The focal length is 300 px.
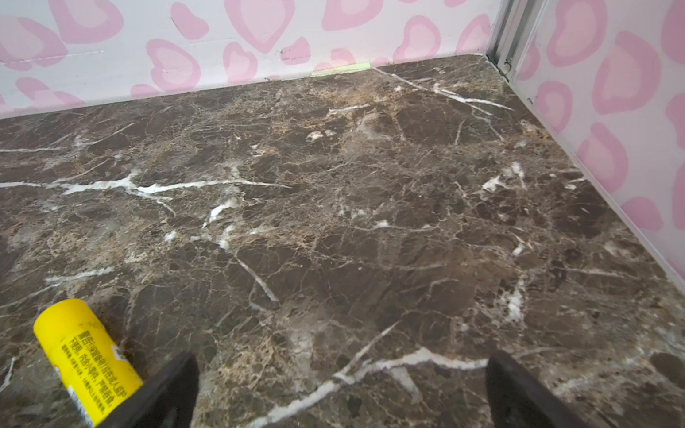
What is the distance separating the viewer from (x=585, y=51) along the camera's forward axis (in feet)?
0.974

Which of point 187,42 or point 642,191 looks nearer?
point 642,191

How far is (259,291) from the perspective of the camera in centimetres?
20.0

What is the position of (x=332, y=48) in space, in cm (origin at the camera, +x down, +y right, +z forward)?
(-18.9, -1.2, 35.5)

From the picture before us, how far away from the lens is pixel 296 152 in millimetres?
271

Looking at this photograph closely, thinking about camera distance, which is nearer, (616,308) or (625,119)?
(616,308)

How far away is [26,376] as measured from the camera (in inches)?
6.95

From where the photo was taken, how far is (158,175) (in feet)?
0.858

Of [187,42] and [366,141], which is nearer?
[366,141]

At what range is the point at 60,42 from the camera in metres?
0.308

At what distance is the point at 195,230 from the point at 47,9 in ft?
0.919

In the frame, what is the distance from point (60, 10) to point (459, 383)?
462mm

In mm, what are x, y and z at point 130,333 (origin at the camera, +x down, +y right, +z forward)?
(69, -133, 188)

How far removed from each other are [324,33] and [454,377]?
34.1 centimetres

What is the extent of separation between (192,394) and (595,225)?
26.5 cm

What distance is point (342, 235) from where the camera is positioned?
0.727 ft

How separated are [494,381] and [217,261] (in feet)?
0.596

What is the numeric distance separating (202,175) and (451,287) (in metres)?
0.218

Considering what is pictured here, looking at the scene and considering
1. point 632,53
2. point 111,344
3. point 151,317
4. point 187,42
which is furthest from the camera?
point 187,42

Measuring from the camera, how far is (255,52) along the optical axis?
34.6 cm

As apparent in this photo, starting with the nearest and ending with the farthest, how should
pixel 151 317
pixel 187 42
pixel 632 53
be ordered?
pixel 151 317 < pixel 632 53 < pixel 187 42

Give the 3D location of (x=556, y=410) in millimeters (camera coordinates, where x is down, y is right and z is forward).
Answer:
(42, 50, 72)

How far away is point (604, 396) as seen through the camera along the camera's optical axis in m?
0.162
